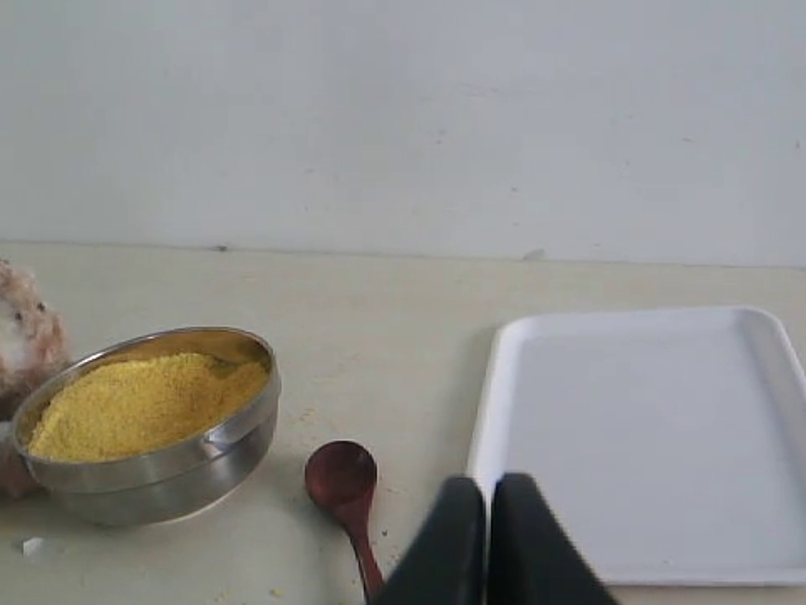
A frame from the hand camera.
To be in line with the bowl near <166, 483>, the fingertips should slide 16 cm to the left.
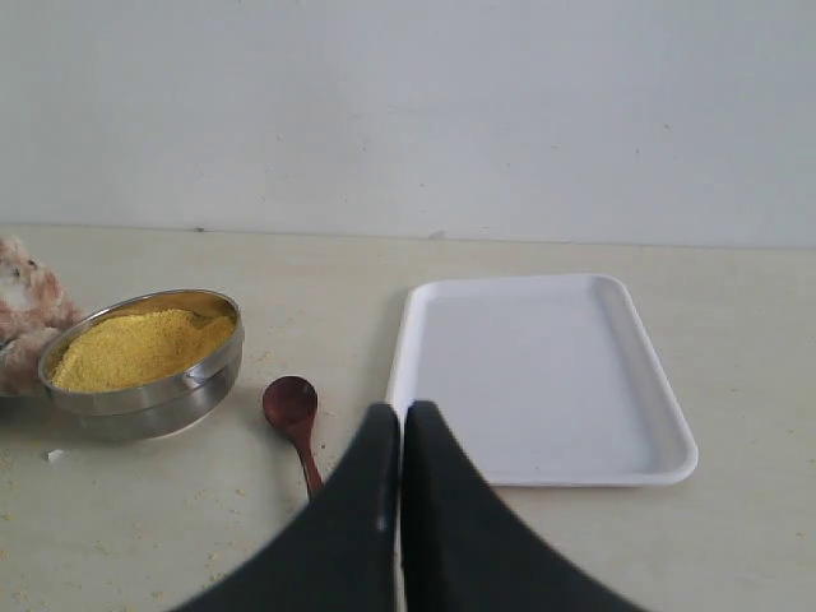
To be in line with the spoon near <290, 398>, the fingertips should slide 8 cm to the left.
